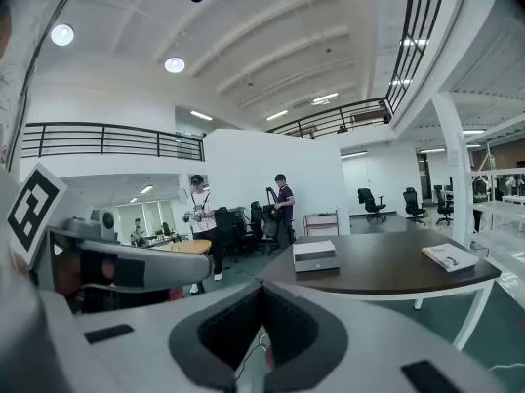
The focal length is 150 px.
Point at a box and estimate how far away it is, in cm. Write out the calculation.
Position in the image: (317, 255)
Endpoints: (294, 258), (337, 253)
Size in the image = sqrt((337 - 294)^2 + (258 - 253)^2) = 43 px
True size: about 26.2 cm
Depth = focal length * true size / size in the image = 150 * 26.2 / 43 = 91.4 cm
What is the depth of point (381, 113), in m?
3.241
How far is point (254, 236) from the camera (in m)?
3.387
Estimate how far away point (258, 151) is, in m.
3.633
